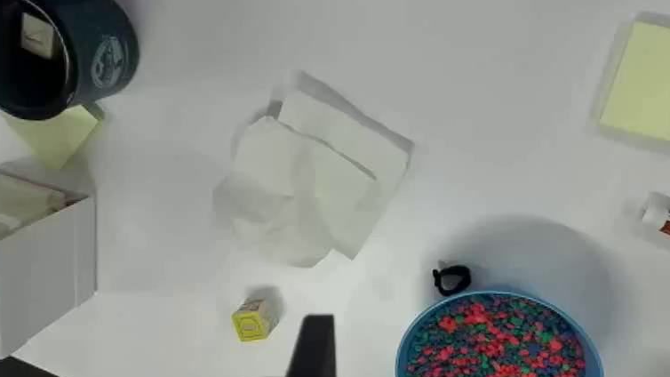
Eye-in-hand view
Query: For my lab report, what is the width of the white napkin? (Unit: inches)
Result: Looks like 5.9 inches.
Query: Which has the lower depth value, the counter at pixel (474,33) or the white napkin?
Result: Should be the counter.
